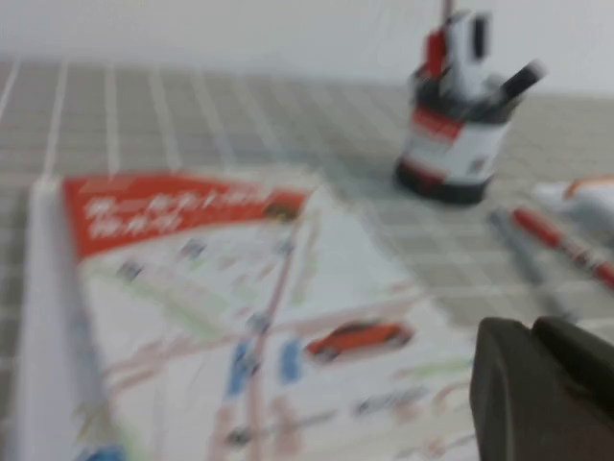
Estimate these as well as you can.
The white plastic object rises 5.3 inches from the tabletop.
